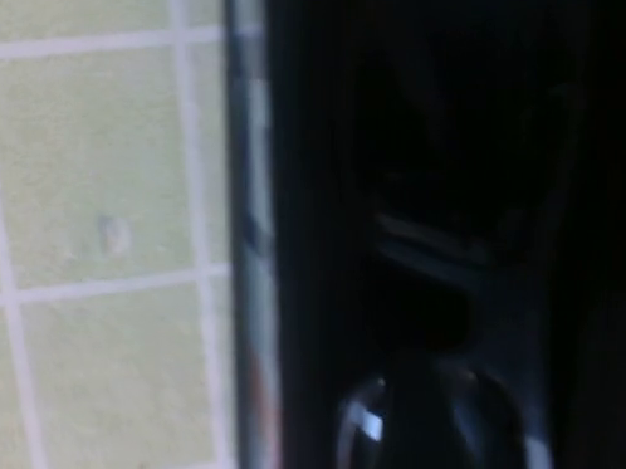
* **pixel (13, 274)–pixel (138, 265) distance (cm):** 2.4
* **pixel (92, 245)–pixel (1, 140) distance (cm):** 2.6
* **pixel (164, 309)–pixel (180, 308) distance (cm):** 0.3
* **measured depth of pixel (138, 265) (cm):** 15.3
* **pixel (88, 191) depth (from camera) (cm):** 14.7
